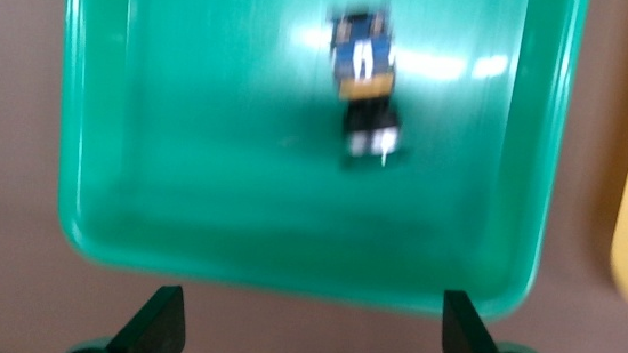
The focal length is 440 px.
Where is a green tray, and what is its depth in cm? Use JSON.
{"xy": [151, 93], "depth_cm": 24.8}
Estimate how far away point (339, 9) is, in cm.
23.4
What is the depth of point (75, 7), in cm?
21.8
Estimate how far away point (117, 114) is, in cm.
24.6
